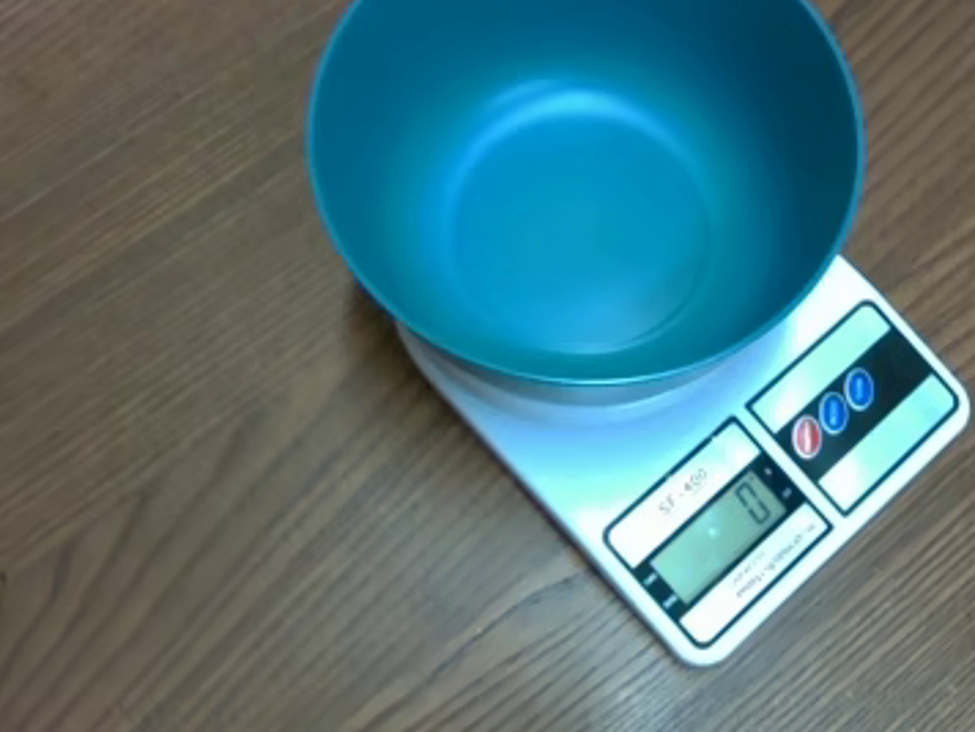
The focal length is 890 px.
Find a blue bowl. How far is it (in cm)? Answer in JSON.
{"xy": [590, 146], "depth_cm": 33.2}
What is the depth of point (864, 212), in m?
0.378
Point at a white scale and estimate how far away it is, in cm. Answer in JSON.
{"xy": [710, 483], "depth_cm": 32.4}
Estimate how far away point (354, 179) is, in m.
0.280
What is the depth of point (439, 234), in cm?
31.6
